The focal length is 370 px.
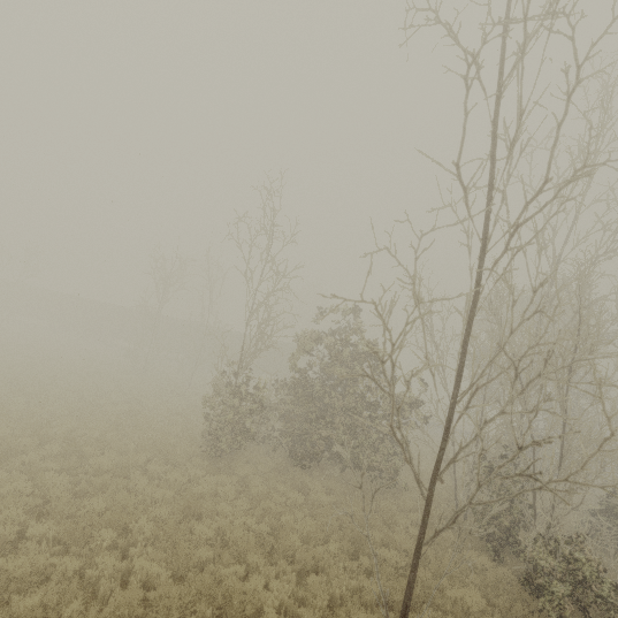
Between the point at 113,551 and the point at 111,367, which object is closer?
the point at 113,551

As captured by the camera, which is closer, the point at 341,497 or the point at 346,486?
the point at 341,497

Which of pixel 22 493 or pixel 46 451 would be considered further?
pixel 46 451

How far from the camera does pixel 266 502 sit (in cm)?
1067

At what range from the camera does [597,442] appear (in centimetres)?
901

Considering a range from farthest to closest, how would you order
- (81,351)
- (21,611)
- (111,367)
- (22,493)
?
(81,351), (111,367), (22,493), (21,611)

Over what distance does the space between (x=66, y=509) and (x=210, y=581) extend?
4190 mm

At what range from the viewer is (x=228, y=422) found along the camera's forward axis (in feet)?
44.2

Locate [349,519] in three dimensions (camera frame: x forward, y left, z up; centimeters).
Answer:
(1135, -127, -653)

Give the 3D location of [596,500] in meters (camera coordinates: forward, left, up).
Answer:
(20.39, -16.39, -10.90)

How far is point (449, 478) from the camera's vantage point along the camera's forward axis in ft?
59.8

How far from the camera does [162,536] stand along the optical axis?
830 centimetres

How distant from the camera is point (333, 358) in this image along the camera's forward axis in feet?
44.4

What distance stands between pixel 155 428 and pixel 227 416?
4894mm

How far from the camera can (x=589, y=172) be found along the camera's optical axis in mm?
5847

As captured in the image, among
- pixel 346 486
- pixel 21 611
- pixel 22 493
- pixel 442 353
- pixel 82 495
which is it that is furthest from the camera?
pixel 442 353

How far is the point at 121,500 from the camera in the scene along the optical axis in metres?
9.58

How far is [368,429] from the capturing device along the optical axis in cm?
1378

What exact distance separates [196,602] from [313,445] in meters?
8.88

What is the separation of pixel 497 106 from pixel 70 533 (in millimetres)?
11987

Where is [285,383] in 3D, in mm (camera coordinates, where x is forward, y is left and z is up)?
(17056, 1020, -3488)
